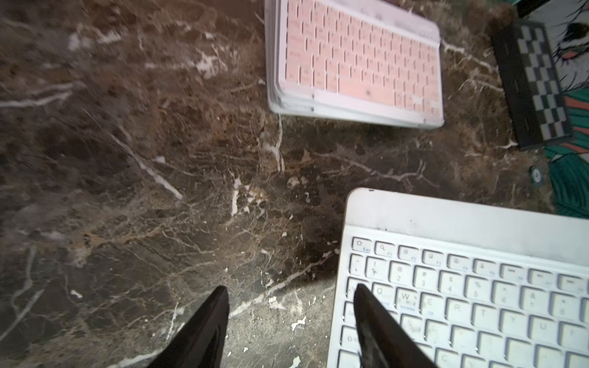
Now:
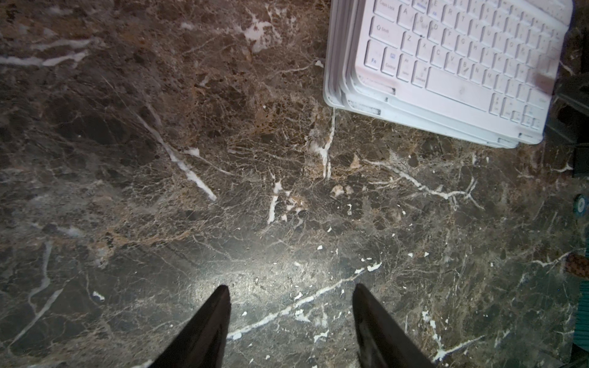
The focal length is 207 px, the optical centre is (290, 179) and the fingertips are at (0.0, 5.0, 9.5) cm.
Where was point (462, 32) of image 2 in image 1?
[359, 53]
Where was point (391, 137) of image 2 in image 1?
[335, 133]
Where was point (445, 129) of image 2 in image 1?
[377, 119]
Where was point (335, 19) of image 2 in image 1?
[268, 49]
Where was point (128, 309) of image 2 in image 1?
[104, 305]
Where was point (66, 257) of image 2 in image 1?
[48, 259]
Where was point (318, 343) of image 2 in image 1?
[297, 331]
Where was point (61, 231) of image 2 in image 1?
[44, 236]
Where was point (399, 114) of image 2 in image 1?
[331, 109]
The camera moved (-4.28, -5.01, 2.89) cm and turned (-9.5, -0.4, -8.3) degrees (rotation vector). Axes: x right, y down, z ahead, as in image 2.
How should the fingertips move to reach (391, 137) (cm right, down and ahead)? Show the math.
Match in image 1: (335, 133)
Lens distortion: small
Without the rotation = (335, 133) rotated by (9.5, 0.4, 8.3) degrees = (348, 103)
Disparity in x = 348 − 391 = -43 px
Pixels from centre = 348 − 290 = 58 px
Depth = (focal length × move right − pixels from centre × move ahead) ÷ disparity = (207 × (-4.28) − 58 × 2.89) ÷ (-43) = (-885.96 − 167.62) ÷ (-43) = -1053.58 ÷ (-43) = 24.5 cm
Right of the camera ≈ 11.9 cm
Down from the camera ≈ -4.5 cm
From the fingertips = (right, down, depth) − fingertips = (11.9, -4.5, 24.5) − (0.0, 5.0, 9.5) = (11.9, -9.5, 15.0) cm
Between the fingers? no
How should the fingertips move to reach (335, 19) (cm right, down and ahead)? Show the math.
Match in image 1: (268, 49)
Lens distortion: small
Without the rotation = (268, 49) rotated by (9.5, 0.4, 8.3) degrees = (291, -7)
Disparity in x = 291 − 335 = -44 px
Pixels from centre = 291 − 290 = 1 px
Depth = (focal length × move right − pixels from centre × move ahead) ÷ disparity = (207 × (-4.28) − 1 × 2.89) ÷ (-44) = (-885.96 − 2.89) ÷ (-44) = -888.85 ÷ (-44) = 20.2 cm
Right of the camera ≈ 4.4 cm
Down from the camera ≈ -14.6 cm
From the fingertips = (right, down, depth) − fingertips = (4.4, -14.6, 20.2) − (0.0, 5.0, 9.5) = (4.4, -19.6, 10.7) cm
Between the fingers? no
